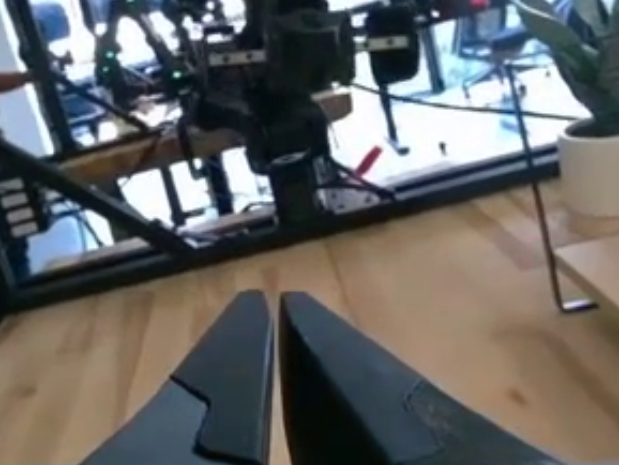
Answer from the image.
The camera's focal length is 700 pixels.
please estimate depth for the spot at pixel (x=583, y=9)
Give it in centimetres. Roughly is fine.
70 cm from the camera.

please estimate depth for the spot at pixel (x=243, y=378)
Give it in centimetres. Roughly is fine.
8 cm from the camera.

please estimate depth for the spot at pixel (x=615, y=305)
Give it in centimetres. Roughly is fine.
44 cm from the camera.

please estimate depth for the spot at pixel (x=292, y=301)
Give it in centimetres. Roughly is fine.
10 cm from the camera.

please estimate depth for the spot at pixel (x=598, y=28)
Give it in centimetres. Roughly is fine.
68 cm from the camera.

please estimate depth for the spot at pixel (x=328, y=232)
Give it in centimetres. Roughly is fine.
80 cm from the camera.

